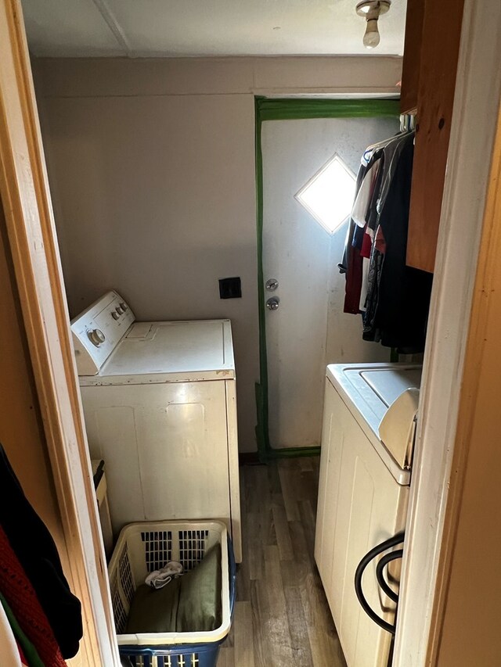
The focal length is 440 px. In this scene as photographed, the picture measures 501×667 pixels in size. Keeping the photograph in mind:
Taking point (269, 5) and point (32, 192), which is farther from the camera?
point (269, 5)

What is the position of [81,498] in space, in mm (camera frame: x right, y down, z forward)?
(-340, 331, 876)

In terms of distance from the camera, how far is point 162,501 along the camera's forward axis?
1801 mm

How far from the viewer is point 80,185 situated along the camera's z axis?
2154 mm

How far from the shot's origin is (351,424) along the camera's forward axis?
134cm

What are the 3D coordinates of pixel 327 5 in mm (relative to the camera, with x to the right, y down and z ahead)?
(257, -1093, 1458)

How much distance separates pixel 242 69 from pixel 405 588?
2140 mm

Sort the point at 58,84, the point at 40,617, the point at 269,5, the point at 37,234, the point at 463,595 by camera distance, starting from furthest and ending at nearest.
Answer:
1. the point at 58,84
2. the point at 269,5
3. the point at 463,595
4. the point at 37,234
5. the point at 40,617

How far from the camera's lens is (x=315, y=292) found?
8.13ft

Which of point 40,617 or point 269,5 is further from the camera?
point 269,5

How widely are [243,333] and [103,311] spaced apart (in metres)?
0.76

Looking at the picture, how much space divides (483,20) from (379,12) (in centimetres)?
108

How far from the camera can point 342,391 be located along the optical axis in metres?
1.42

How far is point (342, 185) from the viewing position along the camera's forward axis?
2.35 meters

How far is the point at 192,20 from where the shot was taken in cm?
157

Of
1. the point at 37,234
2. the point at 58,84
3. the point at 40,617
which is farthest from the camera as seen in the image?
the point at 58,84

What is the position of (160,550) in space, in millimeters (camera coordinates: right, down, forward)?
(-375, 902, 1812)

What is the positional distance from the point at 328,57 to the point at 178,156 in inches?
33.6

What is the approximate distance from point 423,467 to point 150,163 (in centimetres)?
189

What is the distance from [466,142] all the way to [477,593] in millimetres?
822

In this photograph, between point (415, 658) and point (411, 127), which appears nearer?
point (415, 658)

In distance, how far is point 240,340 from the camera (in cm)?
242

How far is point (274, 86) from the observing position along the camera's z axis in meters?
2.09
